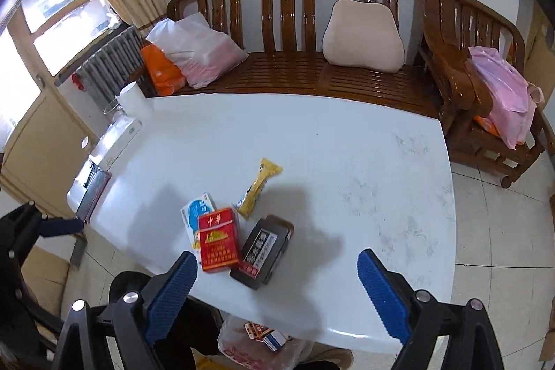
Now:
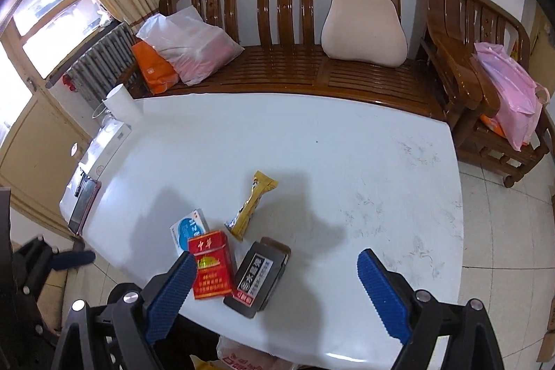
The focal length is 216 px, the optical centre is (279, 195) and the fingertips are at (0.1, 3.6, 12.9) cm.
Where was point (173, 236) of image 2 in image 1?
[183, 217]
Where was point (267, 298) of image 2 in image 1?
[271, 271]
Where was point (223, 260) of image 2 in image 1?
[231, 234]
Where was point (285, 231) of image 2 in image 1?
[289, 210]
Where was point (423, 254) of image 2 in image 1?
[417, 233]
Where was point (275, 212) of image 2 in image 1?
[279, 194]
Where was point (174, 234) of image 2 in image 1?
[184, 215]
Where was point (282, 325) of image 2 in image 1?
[285, 298]
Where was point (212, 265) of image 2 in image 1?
[220, 238]
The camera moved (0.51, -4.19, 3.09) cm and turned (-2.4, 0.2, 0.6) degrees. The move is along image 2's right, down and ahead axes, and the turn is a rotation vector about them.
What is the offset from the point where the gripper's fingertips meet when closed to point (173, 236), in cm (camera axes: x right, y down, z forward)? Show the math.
Match in image 1: (183, 217)
Lens distortion: too large to triangulate
Depth ≈ 31.7 cm
Right of the camera ≈ -17.4 cm
Down from the camera ≈ 6.8 cm
From the fingertips = (right, down, depth) − fingertips = (-17.4, 6.8, 31.7) − (0.1, 3.6, 12.9) = (-17.5, 3.2, 18.8) cm
Between the fingers? no
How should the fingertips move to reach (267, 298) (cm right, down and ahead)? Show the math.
Match in image 1: (271, 271)
Lens distortion: too large to triangulate
Depth ≈ 25.4 cm
Right of the camera ≈ -1.7 cm
Down from the camera ≈ 13.3 cm
From the fingertips = (right, down, depth) − fingertips = (-1.7, 13.3, 25.4) − (0.1, 3.6, 12.9) = (-1.8, 9.7, 12.5) cm
Between the fingers? no
